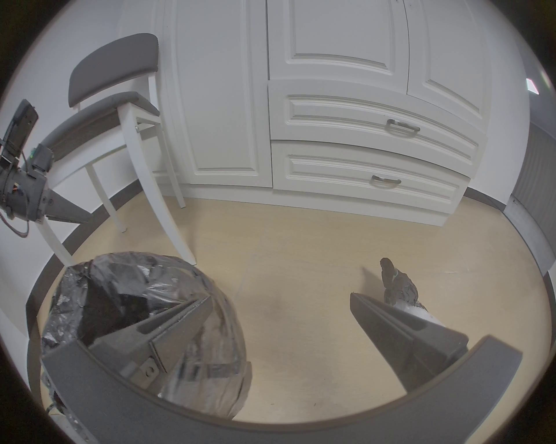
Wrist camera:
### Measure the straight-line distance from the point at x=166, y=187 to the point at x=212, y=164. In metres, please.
The distance of the point at x=166, y=187 from the point at x=212, y=164 is about 0.379 m.

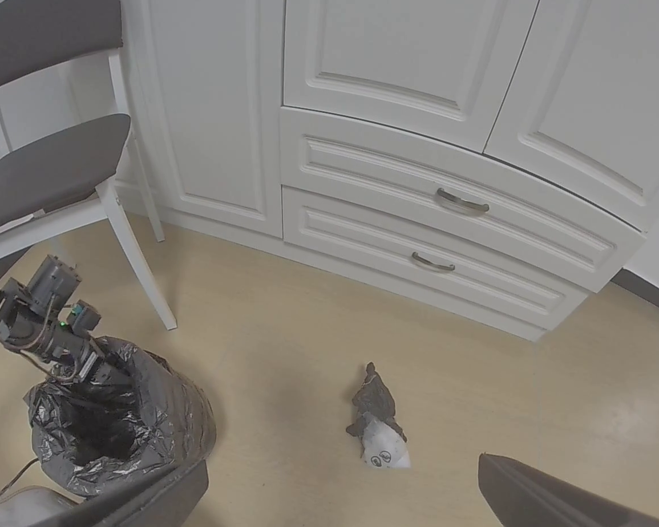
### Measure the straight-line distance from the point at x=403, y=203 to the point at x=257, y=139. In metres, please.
The distance of the point at x=403, y=203 from the point at x=257, y=139 is about 0.355 m.

